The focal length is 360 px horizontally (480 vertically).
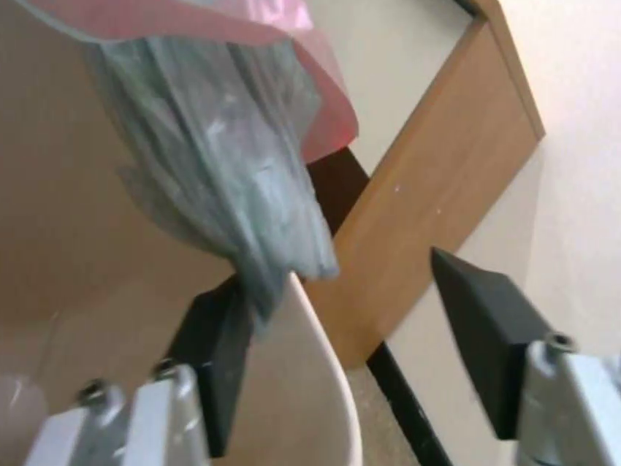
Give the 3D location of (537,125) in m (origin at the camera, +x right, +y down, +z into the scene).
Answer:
(0.330, -0.117, 0.507)

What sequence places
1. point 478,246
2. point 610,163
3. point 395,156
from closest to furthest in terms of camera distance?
point 395,156
point 610,163
point 478,246

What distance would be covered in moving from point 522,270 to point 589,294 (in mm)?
90

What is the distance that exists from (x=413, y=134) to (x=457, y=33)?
77 mm

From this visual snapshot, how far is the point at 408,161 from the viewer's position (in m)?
0.370

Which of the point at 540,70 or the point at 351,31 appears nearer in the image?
the point at 351,31

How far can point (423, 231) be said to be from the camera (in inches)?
19.47

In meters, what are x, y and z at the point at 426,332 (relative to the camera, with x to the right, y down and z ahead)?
(0.215, 0.139, 0.649)

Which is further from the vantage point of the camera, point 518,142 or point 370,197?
point 518,142

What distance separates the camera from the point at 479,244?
1.970 ft

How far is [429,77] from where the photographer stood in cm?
33.8

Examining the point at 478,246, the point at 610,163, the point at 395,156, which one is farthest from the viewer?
the point at 478,246

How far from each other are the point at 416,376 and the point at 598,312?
29.5 centimetres

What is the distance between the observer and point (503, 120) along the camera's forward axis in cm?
43.7

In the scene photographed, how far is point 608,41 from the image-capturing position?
50.8 centimetres

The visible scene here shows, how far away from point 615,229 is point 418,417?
38.2 cm

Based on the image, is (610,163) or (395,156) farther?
(610,163)

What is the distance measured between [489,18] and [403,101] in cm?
9.0

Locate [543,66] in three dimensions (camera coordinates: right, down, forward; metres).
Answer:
(0.373, -0.200, 0.559)

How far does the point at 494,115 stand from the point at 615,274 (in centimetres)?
26.4

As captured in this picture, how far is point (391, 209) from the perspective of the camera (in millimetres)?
409

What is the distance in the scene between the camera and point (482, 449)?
22.48 inches

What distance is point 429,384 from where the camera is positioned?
638 mm
